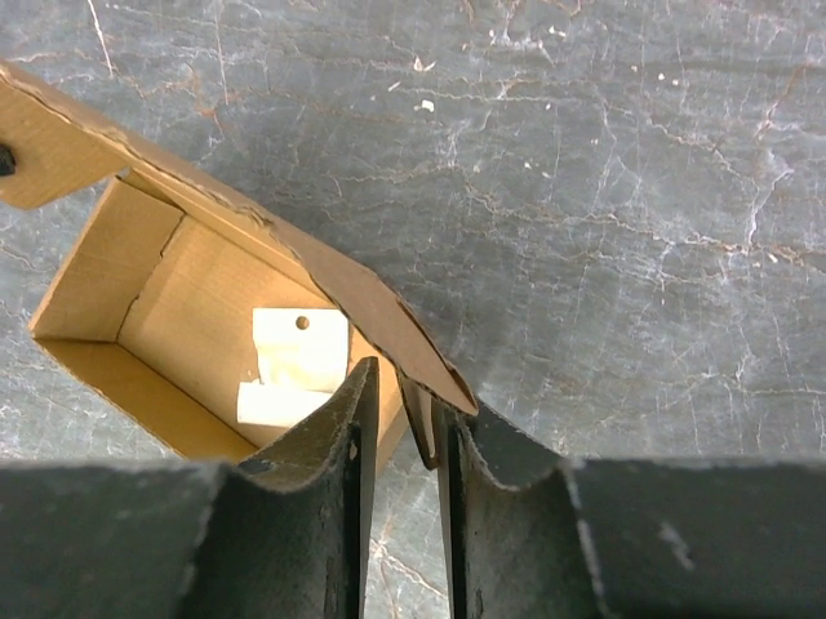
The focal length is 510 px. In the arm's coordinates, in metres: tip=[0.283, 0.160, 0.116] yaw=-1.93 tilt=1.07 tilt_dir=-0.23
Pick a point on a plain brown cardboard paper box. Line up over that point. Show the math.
Plain brown cardboard paper box: at (145, 315)
Spot straight below the gripper: (450, 382)
Gap right in the image ~ -0.176 m
Gap up in the image ~ 0.041 m
Image right, in the arm's axes = (cos(yaw), sin(yaw)) = (cos(-1.93), sin(-1.93)) = (-0.352, -0.936)
Image up, in the arm's axes = (-sin(yaw), cos(yaw)) = (0.936, -0.352)
Move = gap right * image right + gap up * image up = -0.176 * (-0.352, -0.936) + 0.041 * (0.936, -0.352) = (0.100, 0.150) m
Target = tip + move = (0.283, 0.160) + (0.100, 0.150) = (0.383, 0.310) m
Distance to move = sqrt(0.100**2 + 0.150**2) = 0.180 m
Lined up before the move (within 0.02 m)? 0.180 >= 0.02, so no
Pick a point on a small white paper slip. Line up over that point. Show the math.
Small white paper slip: at (302, 344)
Spot straight below the gripper: (450, 382)
Gap right in the image ~ -0.075 m
Gap up in the image ~ 0.020 m
Image right, in the arm's axes = (cos(yaw), sin(yaw)) = (cos(-1.93), sin(-1.93)) = (-0.352, -0.936)
Image up, in the arm's axes = (-sin(yaw), cos(yaw)) = (0.936, -0.352)
Move = gap right * image right + gap up * image up = -0.075 * (-0.352, -0.936) + 0.020 * (0.936, -0.352) = (0.045, 0.063) m
Target = tip + move = (0.283, 0.160) + (0.045, 0.063) = (0.328, 0.223) m
Distance to move = sqrt(0.045**2 + 0.063**2) = 0.077 m
Lined up before the move (within 0.02 m)? 0.077 >= 0.02, so no
